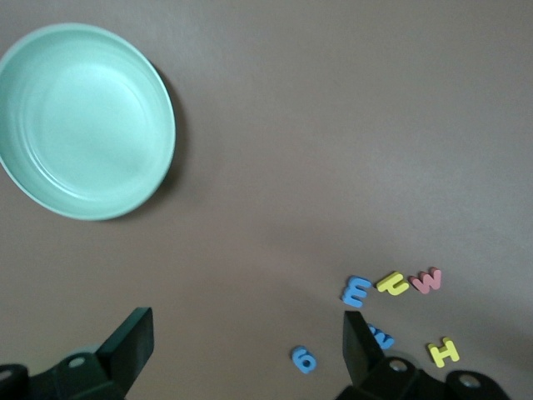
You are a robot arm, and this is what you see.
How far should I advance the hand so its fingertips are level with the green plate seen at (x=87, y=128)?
206 mm
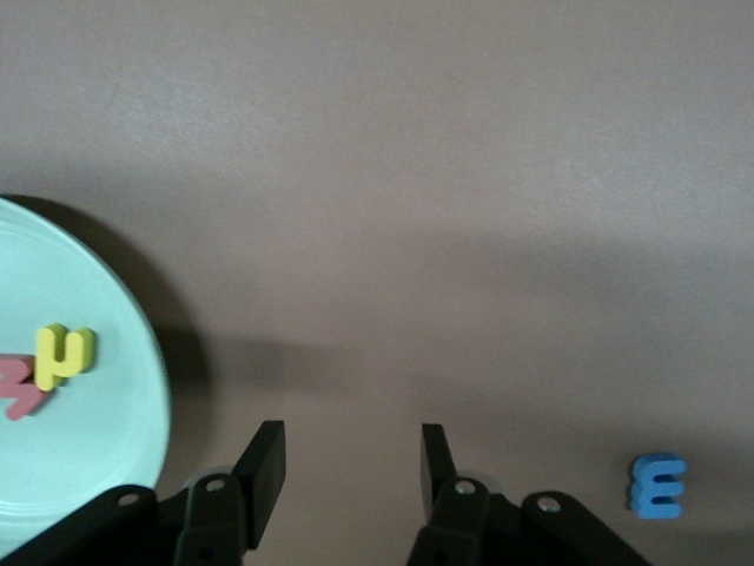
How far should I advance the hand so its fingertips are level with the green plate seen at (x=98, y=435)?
79 mm
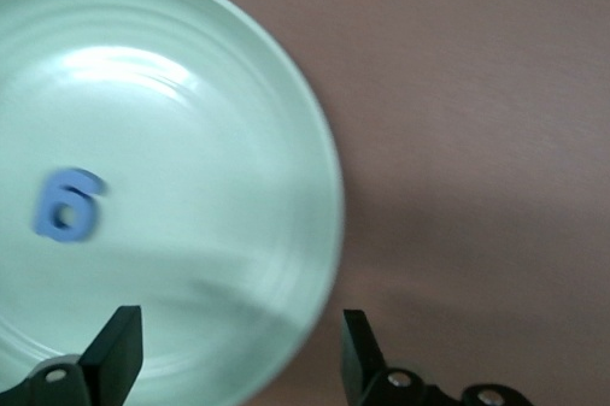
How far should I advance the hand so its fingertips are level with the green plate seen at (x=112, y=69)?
48 mm
